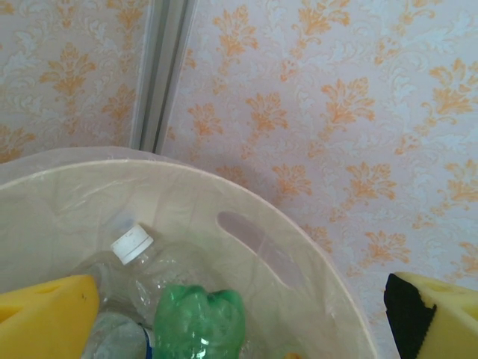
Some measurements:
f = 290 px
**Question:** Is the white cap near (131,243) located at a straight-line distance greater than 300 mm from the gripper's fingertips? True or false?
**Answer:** False

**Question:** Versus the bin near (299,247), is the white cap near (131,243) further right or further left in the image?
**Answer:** left

